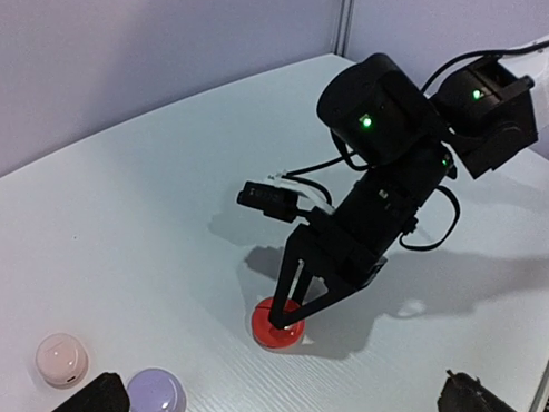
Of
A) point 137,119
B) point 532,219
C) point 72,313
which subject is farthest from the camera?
point 137,119

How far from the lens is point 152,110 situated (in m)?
0.628

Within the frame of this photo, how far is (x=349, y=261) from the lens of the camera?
28.2 centimetres

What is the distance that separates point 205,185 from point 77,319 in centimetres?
23.9

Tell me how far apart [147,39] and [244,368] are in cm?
51.6

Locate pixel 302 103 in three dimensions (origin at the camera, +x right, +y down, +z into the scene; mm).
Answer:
(51, -191, 684)

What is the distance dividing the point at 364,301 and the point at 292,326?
91 mm

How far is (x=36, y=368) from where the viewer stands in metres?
0.287

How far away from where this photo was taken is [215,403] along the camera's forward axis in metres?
0.288

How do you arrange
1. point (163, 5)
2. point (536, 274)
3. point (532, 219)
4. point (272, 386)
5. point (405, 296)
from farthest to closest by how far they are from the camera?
point (163, 5)
point (532, 219)
point (536, 274)
point (405, 296)
point (272, 386)

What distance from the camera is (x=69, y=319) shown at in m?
0.331

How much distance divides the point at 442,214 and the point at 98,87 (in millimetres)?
552

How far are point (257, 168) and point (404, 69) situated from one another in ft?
1.844

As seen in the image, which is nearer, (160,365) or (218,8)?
(160,365)

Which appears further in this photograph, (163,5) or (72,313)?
(163,5)

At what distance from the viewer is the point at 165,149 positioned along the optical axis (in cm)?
54.7

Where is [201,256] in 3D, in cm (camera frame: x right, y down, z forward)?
(-8.0, 5.5, 40.5)

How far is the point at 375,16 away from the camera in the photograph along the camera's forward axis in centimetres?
84.5

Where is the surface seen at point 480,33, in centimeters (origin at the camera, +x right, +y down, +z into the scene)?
(44.3, -37.1, 67.5)

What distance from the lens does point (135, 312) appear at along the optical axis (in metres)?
0.346

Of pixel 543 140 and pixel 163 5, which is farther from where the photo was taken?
pixel 543 140

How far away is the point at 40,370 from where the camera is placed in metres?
0.275

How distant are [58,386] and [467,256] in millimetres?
472
